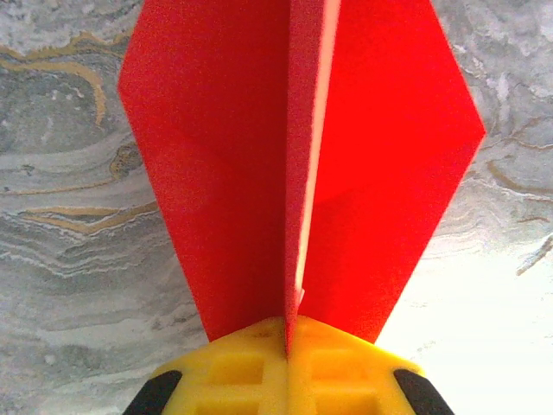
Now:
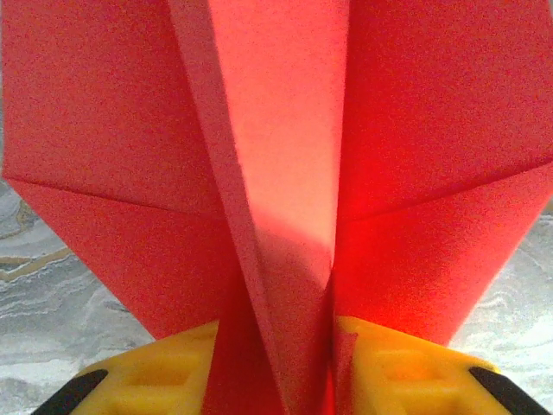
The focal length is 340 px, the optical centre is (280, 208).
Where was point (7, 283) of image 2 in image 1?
[85, 236]
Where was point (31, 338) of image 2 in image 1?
[103, 297]
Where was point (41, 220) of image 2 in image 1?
[137, 168]
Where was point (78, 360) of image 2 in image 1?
[153, 318]
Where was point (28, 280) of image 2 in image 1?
[111, 233]
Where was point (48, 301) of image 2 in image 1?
[130, 255]
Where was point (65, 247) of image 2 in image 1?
[158, 199]
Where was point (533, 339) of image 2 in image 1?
[493, 274]
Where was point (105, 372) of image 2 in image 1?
on the gripper
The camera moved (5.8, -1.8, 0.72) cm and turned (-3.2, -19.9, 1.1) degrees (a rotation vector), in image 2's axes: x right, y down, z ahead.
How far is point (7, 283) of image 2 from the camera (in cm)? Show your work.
In image 1: (85, 236)
Lens distortion: small
Without the rotation = (85, 236) rotated by (3.2, 19.9, -1.1) degrees = (221, 217)
Shift in x = 221 − 7 = 214 px
Pixels from centre = 221 − 280 = -59 px
Depth = (focal length × move right − pixels from centre × move ahead) / shift = (340 × 5.8 − (-59) × 0.72) / 214 = (1972 − (-42.48)) / 214 = 2014.48 / 214 = 9.4 cm
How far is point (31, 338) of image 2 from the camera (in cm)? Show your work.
In image 1: (103, 297)
Lens distortion: small
Without the rotation = (103, 297) rotated by (3.2, 19.9, -1.1) degrees = (237, 271)
Shift in x = 237 − 31 = 206 px
Pixels from centre = 237 − 280 = -43 px
Depth = (focal length × move right − pixels from centre × move ahead) / shift = (340 × 5.8 − (-43) × 0.72) / 206 = (1972 − (-30.96)) / 206 = 2002.96 / 206 = 9.7 cm
